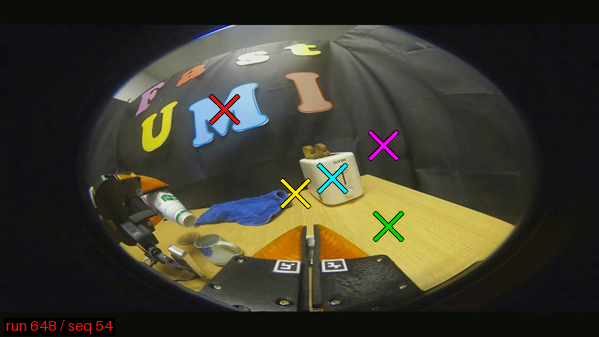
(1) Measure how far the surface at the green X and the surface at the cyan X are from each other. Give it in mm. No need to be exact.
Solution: 193mm.
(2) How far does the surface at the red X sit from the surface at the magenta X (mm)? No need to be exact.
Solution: 688mm.
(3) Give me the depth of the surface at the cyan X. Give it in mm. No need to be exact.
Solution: 378mm.
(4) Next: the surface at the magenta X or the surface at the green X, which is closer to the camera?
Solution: The surface at the green X.
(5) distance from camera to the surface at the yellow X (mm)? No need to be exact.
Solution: 645mm.
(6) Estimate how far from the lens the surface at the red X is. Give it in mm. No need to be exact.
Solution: 535mm.
